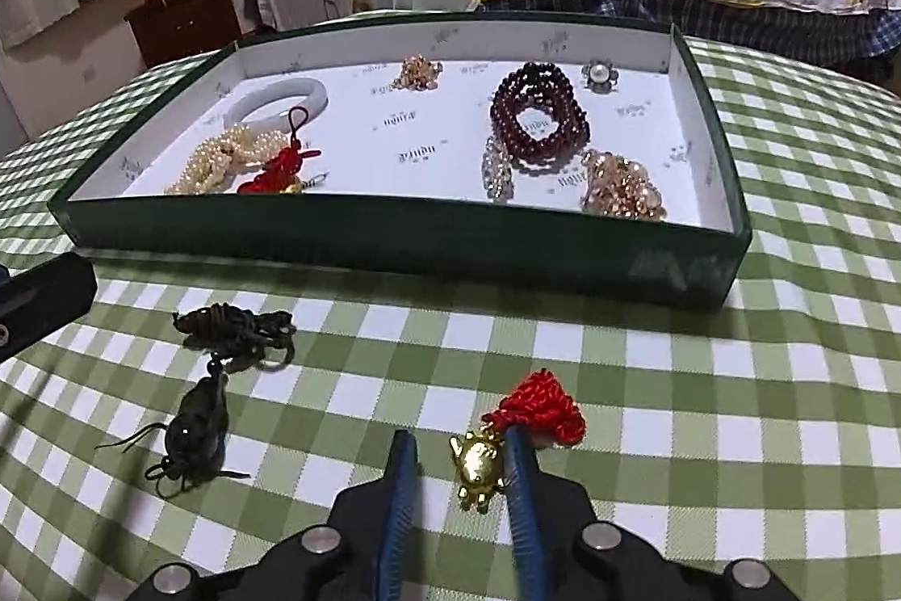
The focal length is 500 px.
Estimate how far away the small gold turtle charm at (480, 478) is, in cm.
13.4
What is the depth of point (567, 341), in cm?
15.2
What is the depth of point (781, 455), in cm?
11.8
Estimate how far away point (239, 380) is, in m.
0.156
